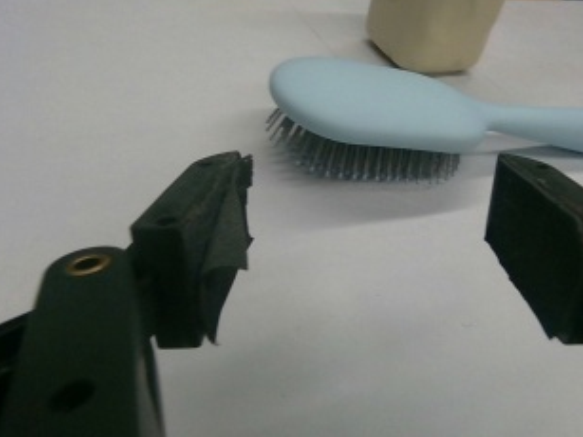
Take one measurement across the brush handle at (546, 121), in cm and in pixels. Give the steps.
Actual span ≈ 2.1 cm
Endpoints: (545, 142), (547, 108)
Apparent span = √((547 − 545)² + (142 − 108)²) = 34 px
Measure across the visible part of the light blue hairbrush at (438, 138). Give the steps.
Actual span ≈ 5.3 cm
Endpoints: (432, 179), (446, 85)
Apparent span = √((446 − 432)² + (179 − 85)²) = 95 px
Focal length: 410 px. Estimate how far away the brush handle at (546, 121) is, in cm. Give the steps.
Distance from the camera = focal length × actual span ÷ apparent span = 410 × 2.1 ÷ 34 = 25.3 cm
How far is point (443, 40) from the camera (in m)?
0.302
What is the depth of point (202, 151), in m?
0.215
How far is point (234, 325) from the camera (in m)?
0.149
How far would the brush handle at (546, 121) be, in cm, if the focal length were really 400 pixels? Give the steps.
Distance from the camera = focal length × actual span ÷ apparent span = 400 × 2.1 ÷ 34 = 24.7 cm
